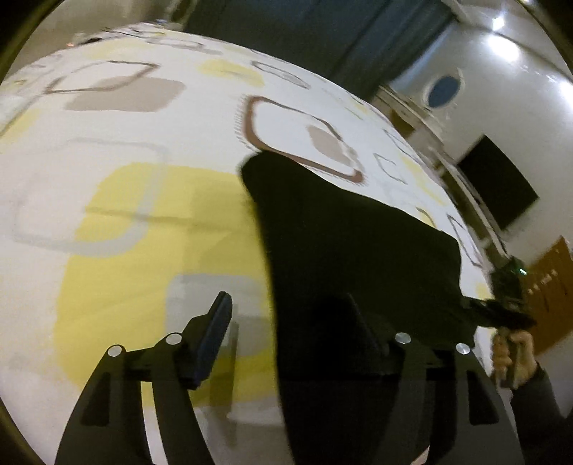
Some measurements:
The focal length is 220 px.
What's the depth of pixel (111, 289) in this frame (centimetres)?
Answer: Roughly 11.3 centimetres
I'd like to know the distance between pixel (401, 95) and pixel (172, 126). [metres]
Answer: Roughly 3.460 metres
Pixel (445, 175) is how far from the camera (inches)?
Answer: Roughly 67.8 inches
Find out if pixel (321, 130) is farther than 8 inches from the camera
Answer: Yep
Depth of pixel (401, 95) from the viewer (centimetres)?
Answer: Roughly 240.9 centimetres
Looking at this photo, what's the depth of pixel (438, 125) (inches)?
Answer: Roughly 76.7 inches
